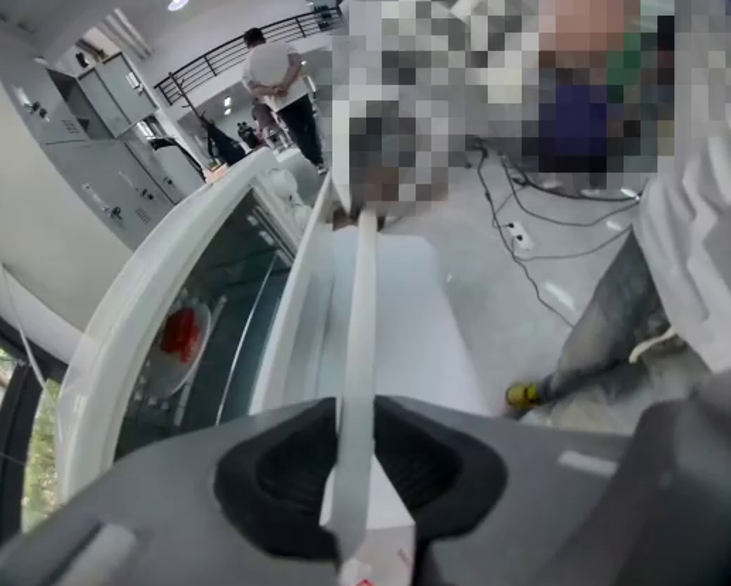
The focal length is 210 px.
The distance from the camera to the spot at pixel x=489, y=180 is 160 centimetres.
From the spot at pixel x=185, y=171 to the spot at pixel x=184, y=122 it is 582 centimetres.
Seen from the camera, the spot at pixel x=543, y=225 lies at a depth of 113 centimetres.
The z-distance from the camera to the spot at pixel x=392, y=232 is 156 centimetres.
